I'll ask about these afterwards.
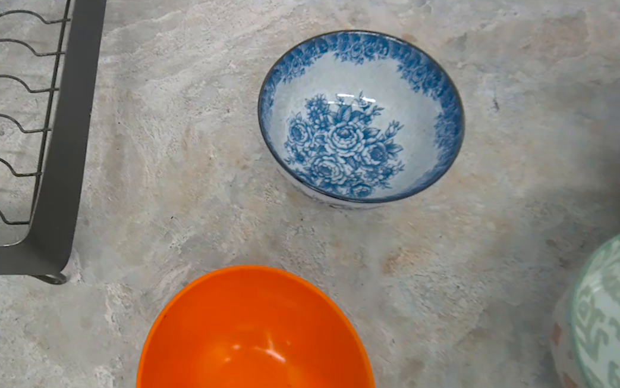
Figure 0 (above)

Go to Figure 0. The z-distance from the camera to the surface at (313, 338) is 22.1cm.
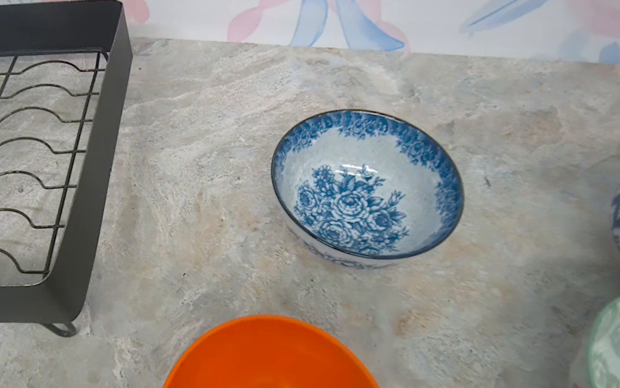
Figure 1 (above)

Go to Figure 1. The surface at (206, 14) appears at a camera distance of 44.9cm.
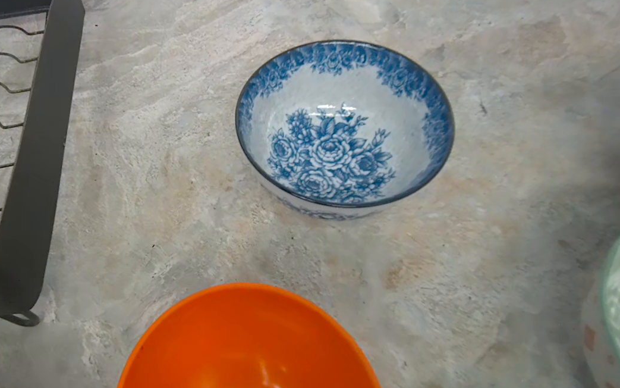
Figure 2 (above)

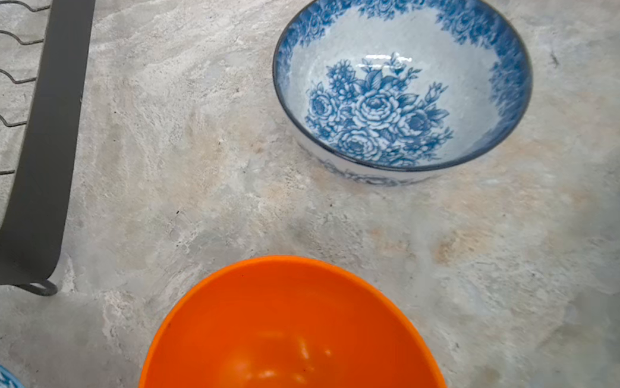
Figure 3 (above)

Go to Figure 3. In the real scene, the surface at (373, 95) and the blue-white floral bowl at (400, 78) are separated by 1.7cm, point to point.
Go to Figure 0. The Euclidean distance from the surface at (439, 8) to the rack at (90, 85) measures 29.5cm.
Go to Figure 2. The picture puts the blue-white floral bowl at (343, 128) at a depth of 30.0cm.
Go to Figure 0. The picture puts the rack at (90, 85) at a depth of 27.3cm.
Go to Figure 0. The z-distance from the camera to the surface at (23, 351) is 21.5cm.
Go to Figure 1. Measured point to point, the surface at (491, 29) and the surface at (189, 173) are 33.5cm apart.
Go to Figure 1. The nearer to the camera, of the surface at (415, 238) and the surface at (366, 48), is the surface at (415, 238).
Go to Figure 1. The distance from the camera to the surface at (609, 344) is 27.8cm.
